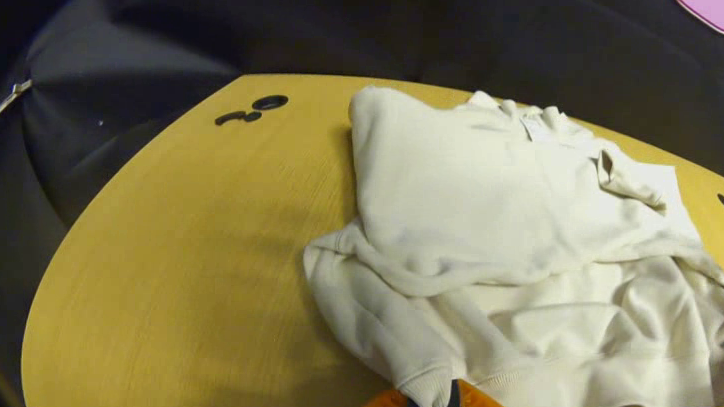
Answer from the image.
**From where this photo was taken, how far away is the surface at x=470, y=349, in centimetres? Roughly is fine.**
Looks like 15 centimetres.

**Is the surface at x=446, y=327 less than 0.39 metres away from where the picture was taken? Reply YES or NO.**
YES

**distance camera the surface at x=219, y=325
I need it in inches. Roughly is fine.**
The surface at x=219, y=325 sits about 8 inches away.

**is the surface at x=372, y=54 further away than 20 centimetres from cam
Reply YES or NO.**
YES

